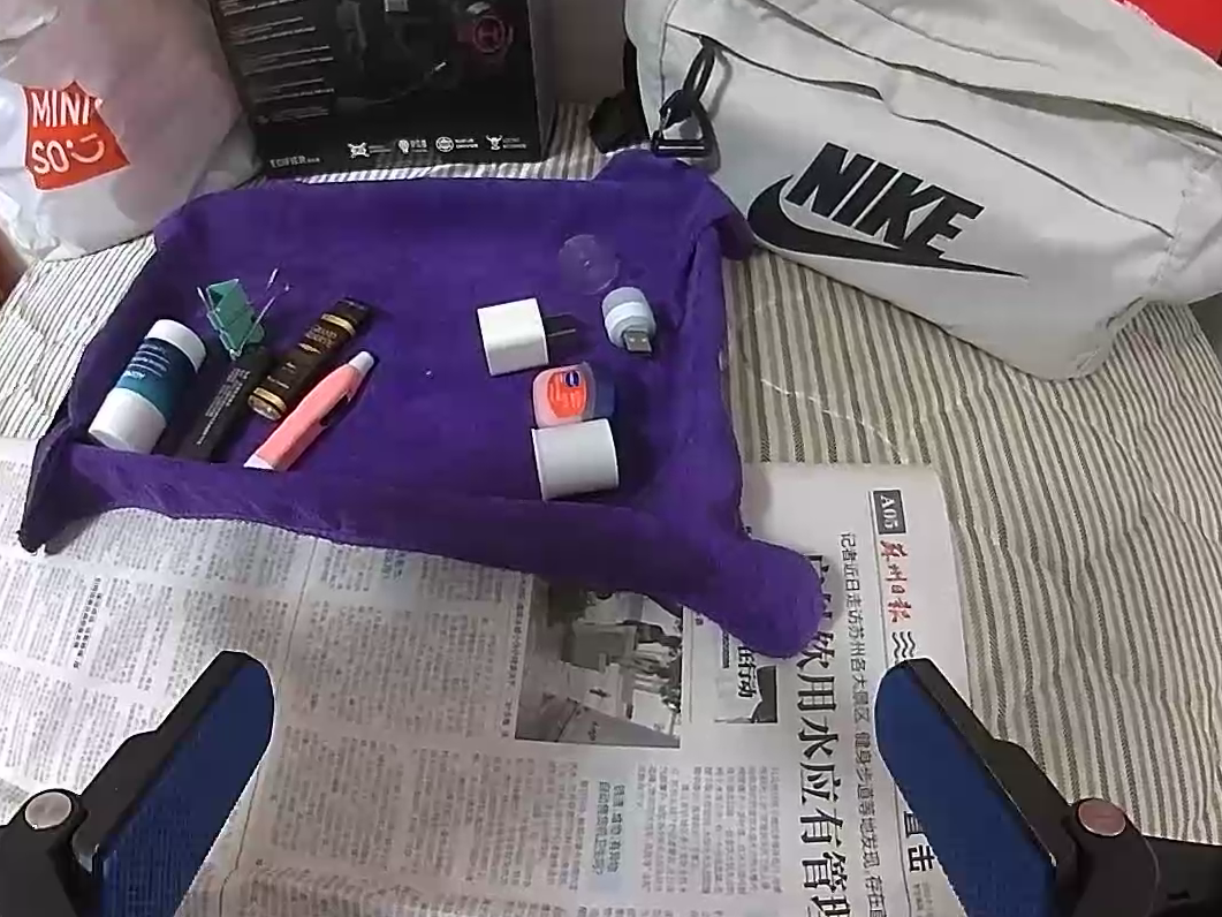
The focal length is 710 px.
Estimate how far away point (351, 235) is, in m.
0.40
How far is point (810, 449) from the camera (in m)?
0.31
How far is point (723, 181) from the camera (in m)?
0.35
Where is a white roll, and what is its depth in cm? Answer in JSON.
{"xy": [576, 460], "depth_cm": 27.9}
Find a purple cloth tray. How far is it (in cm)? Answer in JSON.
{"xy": [430, 465], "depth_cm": 31.2}
